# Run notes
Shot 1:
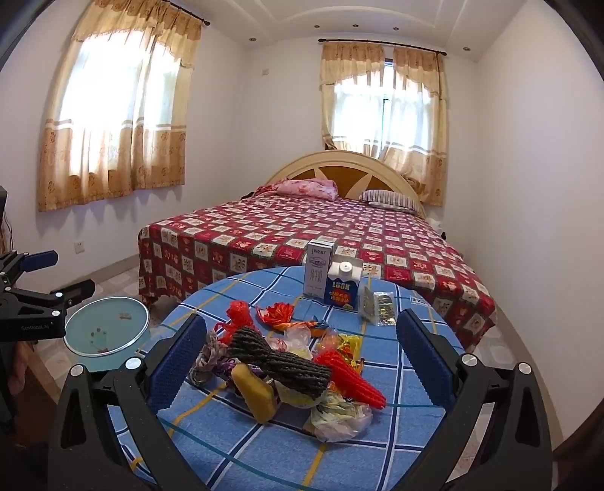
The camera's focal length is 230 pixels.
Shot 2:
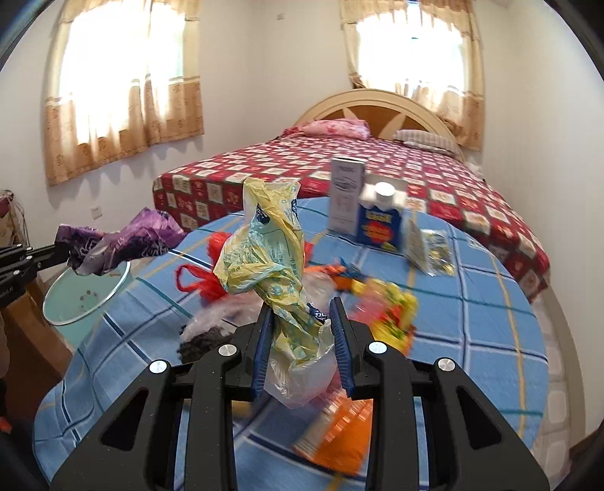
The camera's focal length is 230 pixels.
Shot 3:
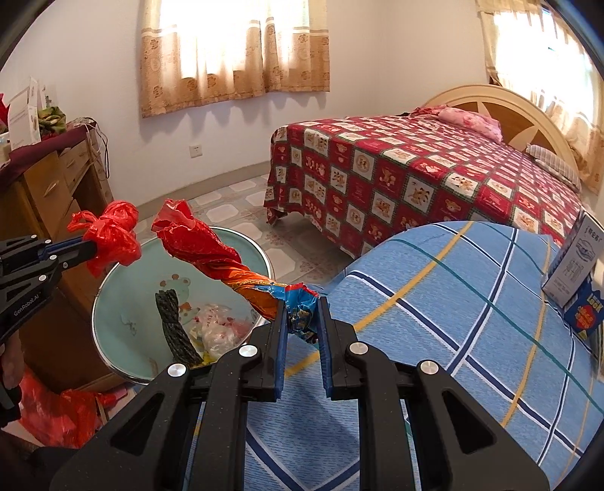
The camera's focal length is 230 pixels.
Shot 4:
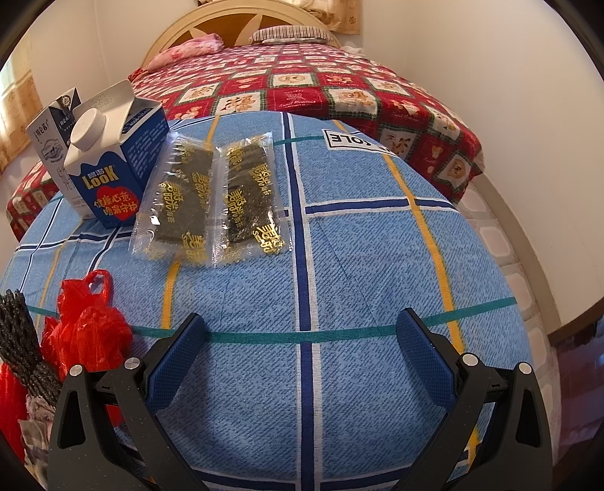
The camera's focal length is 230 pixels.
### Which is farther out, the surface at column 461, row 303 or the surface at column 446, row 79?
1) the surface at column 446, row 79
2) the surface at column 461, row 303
1

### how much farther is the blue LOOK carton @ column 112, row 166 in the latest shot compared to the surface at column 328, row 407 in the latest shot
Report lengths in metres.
0.03 m

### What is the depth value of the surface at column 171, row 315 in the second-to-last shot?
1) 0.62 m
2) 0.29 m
2

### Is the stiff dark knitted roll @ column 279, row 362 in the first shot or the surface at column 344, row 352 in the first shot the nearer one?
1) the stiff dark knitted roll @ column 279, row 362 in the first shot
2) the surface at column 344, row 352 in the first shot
1

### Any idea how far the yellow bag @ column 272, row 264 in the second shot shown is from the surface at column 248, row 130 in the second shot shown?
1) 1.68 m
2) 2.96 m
2

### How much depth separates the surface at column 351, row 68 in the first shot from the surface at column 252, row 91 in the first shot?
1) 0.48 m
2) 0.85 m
1

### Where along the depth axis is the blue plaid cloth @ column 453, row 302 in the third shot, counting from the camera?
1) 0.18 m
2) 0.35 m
1

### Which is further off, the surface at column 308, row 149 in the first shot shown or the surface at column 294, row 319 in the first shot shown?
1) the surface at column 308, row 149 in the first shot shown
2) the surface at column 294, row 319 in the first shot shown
1

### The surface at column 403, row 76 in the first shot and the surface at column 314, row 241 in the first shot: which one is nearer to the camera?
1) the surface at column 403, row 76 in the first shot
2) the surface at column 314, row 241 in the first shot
2

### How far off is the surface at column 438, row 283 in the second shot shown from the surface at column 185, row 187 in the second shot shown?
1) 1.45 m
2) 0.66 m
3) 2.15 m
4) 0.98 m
4

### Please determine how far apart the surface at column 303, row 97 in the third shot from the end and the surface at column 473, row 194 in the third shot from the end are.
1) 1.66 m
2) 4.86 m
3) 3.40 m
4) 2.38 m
4

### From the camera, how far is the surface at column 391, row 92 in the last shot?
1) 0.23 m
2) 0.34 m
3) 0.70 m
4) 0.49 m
2

